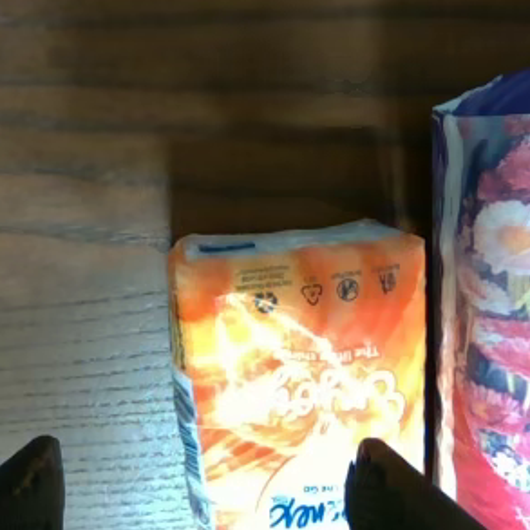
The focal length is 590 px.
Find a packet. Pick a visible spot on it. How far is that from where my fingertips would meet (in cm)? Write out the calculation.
Where the fingertips would meet: pixel (195, 471), depth ≈ 9.5 cm
Packet: pixel (299, 301), depth ≈ 11.7 cm
Forward = object depth − fingertip depth = 11.7 − 9.5 = 2.2 cm
Right of the fingertips ≈ 2.0 cm
Down from the fingertips ≈ -2.6 cm
Straight-line distance = √(forward² + right² + down²) = √(2.2² + 2.0² + (-2.6)²) = 3.9 cm
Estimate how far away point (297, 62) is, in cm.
13.6
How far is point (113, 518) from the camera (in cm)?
16.6
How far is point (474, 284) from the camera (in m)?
0.104
